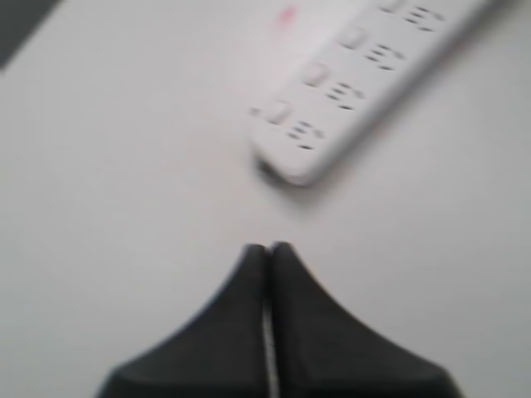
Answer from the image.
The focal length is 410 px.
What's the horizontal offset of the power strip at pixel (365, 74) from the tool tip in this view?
right: 2.9 inches
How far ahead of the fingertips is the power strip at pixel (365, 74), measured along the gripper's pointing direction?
8.4 inches
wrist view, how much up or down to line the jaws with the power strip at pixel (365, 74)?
up: 1.5 inches
